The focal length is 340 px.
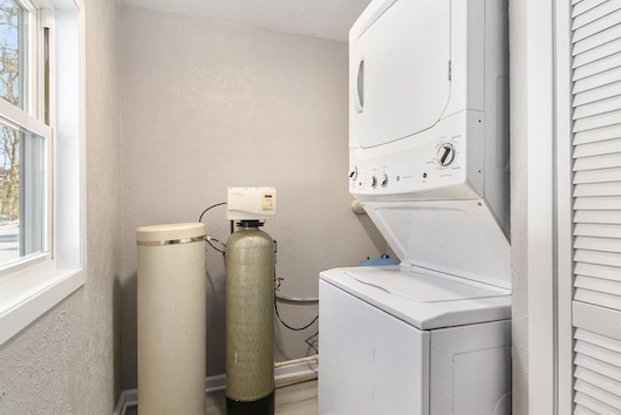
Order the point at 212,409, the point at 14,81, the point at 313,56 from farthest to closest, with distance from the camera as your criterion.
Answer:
the point at 313,56
the point at 212,409
the point at 14,81

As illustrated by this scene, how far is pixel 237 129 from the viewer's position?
2.32 metres

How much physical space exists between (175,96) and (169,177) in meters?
0.52

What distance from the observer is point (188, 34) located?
2202 millimetres

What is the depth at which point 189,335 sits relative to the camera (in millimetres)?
1811

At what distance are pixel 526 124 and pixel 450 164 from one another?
210 mm

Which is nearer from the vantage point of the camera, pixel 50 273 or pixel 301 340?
pixel 50 273

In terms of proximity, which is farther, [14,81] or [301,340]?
[301,340]

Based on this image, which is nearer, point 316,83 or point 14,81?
point 14,81

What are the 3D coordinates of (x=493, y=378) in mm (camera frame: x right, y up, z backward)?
(495, -459, -942)

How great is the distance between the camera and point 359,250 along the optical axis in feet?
8.72

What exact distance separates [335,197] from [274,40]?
1.20 metres

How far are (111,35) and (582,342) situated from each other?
2356 mm

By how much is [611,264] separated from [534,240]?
15 cm

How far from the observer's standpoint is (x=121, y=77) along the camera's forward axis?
6.82 ft

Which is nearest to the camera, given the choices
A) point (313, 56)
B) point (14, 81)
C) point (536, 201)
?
point (536, 201)

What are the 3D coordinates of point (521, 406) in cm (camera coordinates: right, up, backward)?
(52, -49, -86)

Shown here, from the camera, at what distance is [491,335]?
3.10ft

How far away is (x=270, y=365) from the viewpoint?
77.2 inches

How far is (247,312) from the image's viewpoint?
1891mm

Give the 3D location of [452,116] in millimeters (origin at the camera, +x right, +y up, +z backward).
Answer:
(410, 262, -989)

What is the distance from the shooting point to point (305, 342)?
251cm

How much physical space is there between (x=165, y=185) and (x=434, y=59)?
1.75m
